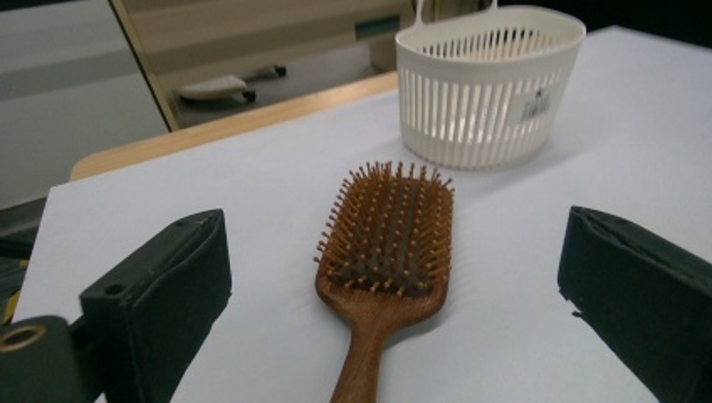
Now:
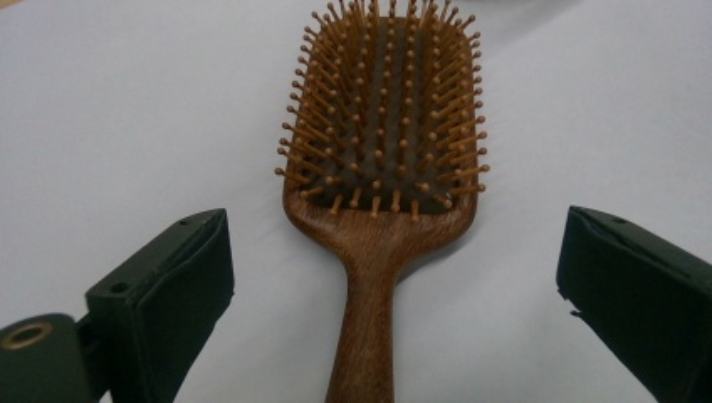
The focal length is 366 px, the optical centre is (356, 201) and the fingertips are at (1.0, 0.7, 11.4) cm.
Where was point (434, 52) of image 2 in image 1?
[420, 196]
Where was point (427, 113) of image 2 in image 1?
[412, 230]
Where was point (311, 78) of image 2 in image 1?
[343, 207]
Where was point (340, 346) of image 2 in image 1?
[339, 378]
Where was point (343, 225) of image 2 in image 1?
[352, 299]
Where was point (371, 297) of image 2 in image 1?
[365, 345]
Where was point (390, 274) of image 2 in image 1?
[381, 333]
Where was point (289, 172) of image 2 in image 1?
[322, 261]
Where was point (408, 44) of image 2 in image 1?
[404, 191]
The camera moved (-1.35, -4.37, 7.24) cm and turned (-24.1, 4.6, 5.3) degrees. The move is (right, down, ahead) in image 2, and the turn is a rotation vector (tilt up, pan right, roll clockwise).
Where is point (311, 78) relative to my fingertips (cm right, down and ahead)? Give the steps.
Match in image 1: (343, 207)
Lens distortion: small
With the camera's turn undone = (343, 207) rotated by (24.1, -4.6, -5.3) degrees = (304, 47)
Disparity in y = 47 - 78 = -31 px
Pixels from centre = 47 - 201 = -154 px
Depth = (focal length × move down - pixels from centre × move ahead) / disparity = (366 × (-4.37) - (-154) × 7.24) / (-31) = (-1599.42 - (-1114.96)) / (-31) = -484.46 / (-31) = 15.6 cm
Right of the camera = (x - centre x) × depth / focal length = (311 - 356) × 15.6 / 366 = -1.9 cm
Down from the camera = (y - centre y) × depth / focal length = (78 - 201) × 15.6 / 366 = -5.2 cm
Offset = (right, down, depth) - fingertips = (-1.9, -5.2, 15.6) - (1.0, 0.7, 11.4) = (-2.9, -5.9, 4.2) cm
Would the fingertips close on that exact spot? no
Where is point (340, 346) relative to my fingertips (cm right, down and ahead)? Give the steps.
Match in image 1: (339, 378)
Lens distortion: small
With the camera's turn undone = (339, 378) rotated by (24.1, -4.6, -5.3) degrees = (320, 214)
Disparity in y = 214 - 346 = -132 px
Pixels from centre = 214 - 201 = 13 px
Depth = (focal length × move down - pixels from centre × move ahead) / disparity = (366 × (-4.37) - 13 × 7.24) / (-132) = (-1599.42 - 94.12) / (-132) = -1693.54 / (-132) = 12.8 cm
Right of the camera = (x - centre x) × depth / focal length = (340 - 356) × 12.8 / 366 = -0.6 cm
Down from the camera = (y - centre y) × depth / focal length = (346 - 201) × 12.8 / 366 = 5.1 cm
Offset = (right, down, depth) - fingertips = (-0.6, 5.1, 12.8) - (1.0, 0.7, 11.4) = (-1.6, 4.4, 1.4) cm
Would the fingertips close on that exact spot? no
